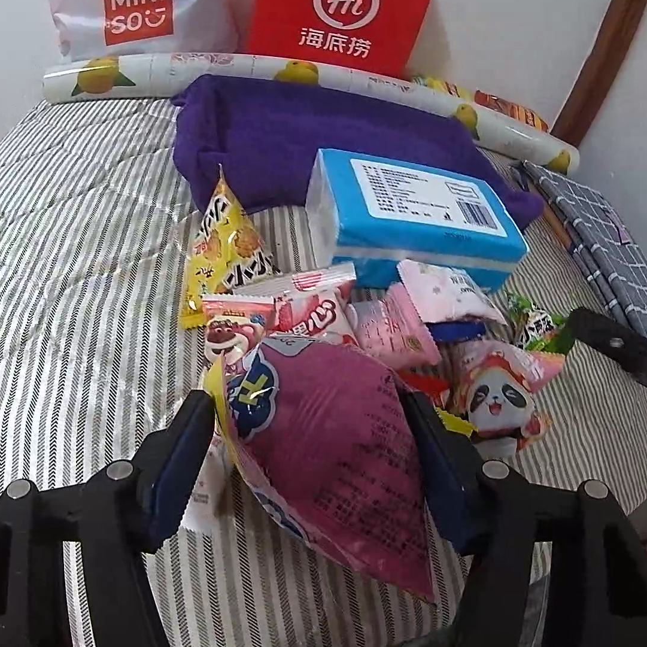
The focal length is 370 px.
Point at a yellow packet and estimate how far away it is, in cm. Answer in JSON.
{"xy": [228, 256], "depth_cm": 19.6}
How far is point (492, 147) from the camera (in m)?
0.500
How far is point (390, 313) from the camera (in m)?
0.199
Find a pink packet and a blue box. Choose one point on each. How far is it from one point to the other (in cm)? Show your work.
Pink packet: pixel (391, 331), depth ≈ 19.6 cm
Blue box: pixel (374, 212), depth ≈ 21.4 cm
Gap in the image plane ≈ 7.0 cm
Depth gap = 21.4 - 19.6 = 1.8 cm
Distance = √(gap in the image plane² + depth gap²) = √(7.0² + 1.8²) = 7.2 cm
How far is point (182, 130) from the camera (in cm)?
26.9
